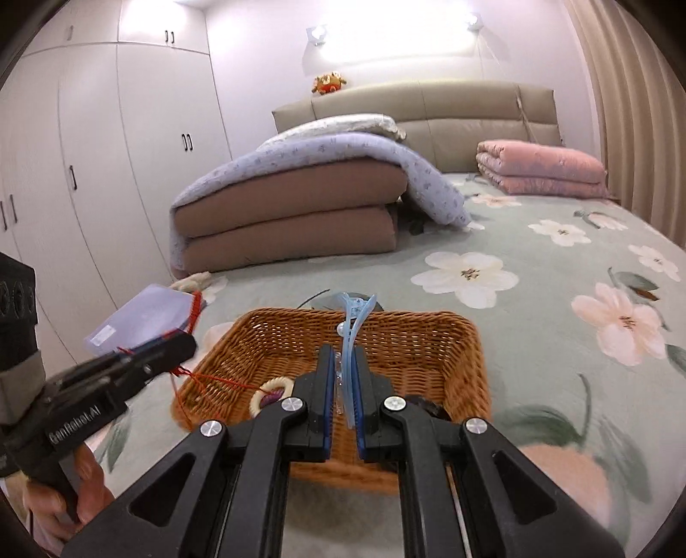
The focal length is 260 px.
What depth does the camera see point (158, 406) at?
About 28.7 cm from the camera.
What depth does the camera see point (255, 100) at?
About 155.1 cm from the camera.
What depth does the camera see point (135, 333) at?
About 39.7 cm from the camera.
